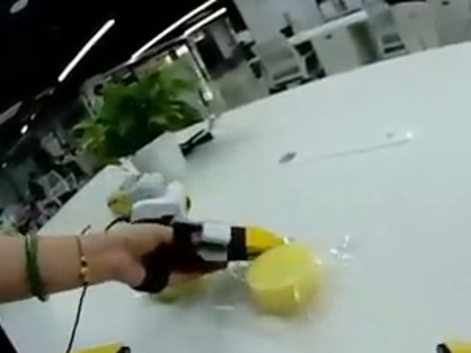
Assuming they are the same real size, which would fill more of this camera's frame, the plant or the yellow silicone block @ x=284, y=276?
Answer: the yellow silicone block
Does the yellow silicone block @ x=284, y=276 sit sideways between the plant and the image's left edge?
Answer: no
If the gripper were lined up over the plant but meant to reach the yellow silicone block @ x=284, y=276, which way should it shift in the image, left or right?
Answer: right
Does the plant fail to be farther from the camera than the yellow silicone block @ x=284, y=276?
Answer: no
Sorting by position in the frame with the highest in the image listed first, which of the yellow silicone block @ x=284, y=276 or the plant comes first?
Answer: the plant
